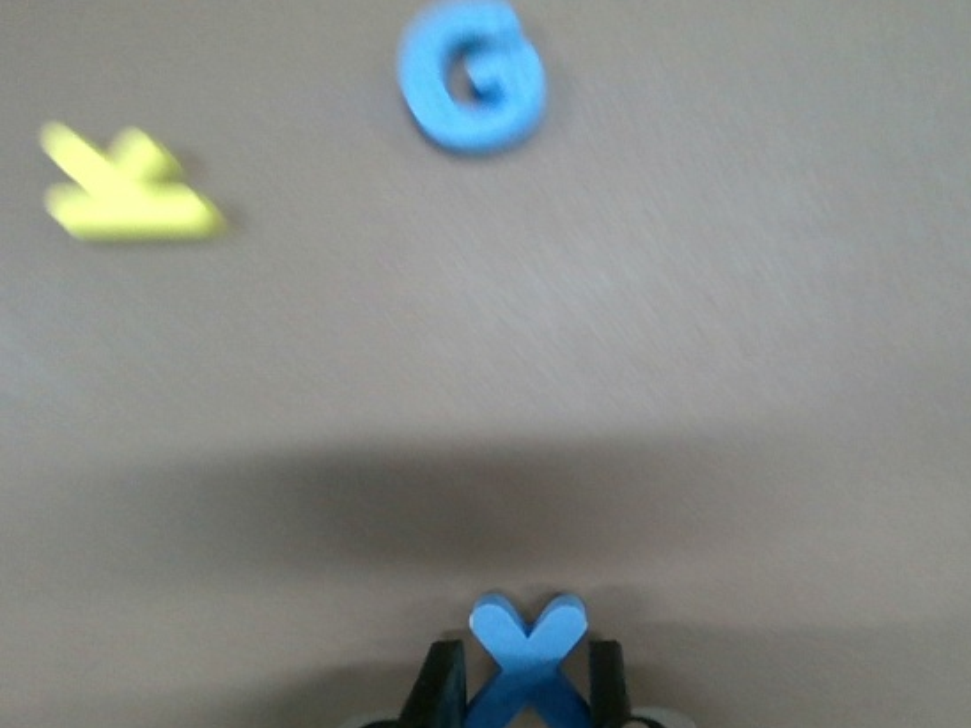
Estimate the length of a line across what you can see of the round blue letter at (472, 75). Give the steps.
Physical size ≈ 2.9 cm
Endpoints: (406, 98), (536, 55)
Apparent size = √((536 - 406)² + (98 - 55)²) = 137 px
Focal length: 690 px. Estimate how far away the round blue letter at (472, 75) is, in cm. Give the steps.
Distance = focal length · physical size / apparent size = 690 · 2.9 / 137 = 14.6 cm
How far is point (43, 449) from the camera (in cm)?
15.3
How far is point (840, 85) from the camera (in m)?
0.155
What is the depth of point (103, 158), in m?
0.144
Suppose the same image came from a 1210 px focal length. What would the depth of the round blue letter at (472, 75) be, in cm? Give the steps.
Distance = focal length · physical size / apparent size = 1210 · 2.9 / 137 = 25.6 cm
